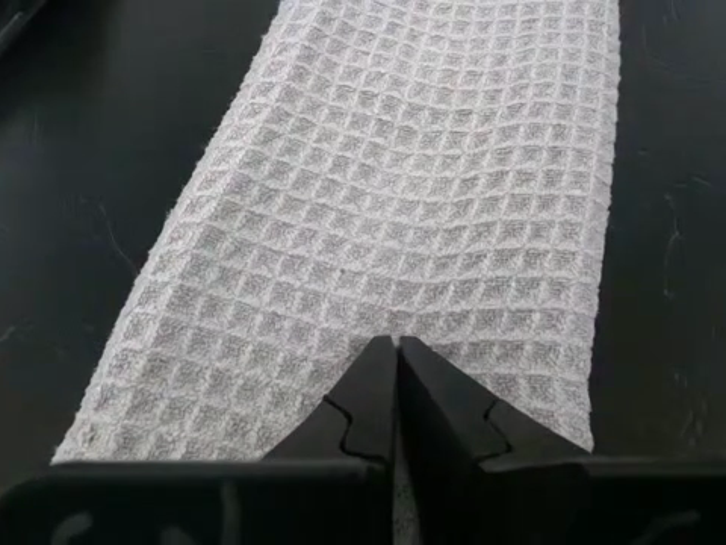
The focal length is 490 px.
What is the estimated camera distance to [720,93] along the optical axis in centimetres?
14.7

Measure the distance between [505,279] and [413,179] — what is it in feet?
0.121

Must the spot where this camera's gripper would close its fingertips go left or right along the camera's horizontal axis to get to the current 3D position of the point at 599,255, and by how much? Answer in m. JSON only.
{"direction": "right", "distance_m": 0.048}

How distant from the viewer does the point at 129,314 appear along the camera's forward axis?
0.109 meters

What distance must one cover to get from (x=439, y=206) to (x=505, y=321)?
0.114ft

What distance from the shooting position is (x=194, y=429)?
0.101 meters

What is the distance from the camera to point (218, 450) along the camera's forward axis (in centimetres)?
10.2

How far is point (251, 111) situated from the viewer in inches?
5.17

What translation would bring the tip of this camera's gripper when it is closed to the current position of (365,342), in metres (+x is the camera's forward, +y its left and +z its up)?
(0.005, 0.007, 0.004)

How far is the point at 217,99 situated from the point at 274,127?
0.096 ft

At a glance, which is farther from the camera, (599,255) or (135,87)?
(135,87)

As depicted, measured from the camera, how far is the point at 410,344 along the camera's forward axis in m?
0.101

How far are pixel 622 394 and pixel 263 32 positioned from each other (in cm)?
14.5

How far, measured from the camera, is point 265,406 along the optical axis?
0.106 metres

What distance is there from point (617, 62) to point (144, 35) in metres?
0.144

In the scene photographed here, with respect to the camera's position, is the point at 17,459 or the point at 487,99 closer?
the point at 17,459

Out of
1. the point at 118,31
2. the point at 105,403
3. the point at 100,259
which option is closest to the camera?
the point at 105,403

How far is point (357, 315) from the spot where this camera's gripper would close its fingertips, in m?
0.015

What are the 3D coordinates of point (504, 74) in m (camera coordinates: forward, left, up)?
(0.142, -0.041, 0.057)

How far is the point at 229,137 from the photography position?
5.08 inches

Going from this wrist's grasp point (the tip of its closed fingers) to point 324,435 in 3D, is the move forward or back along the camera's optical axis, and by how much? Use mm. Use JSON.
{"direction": "back", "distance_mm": 46}

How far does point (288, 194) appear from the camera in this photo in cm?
12.5

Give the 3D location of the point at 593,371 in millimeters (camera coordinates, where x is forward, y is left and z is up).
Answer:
(112, -53, -23)

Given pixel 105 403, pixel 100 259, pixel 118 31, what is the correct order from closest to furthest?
pixel 105 403
pixel 100 259
pixel 118 31

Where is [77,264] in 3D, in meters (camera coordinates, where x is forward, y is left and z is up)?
(0.123, 0.073, 0.002)

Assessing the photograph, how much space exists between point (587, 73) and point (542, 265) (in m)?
0.062

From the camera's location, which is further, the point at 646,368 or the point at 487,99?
the point at 487,99
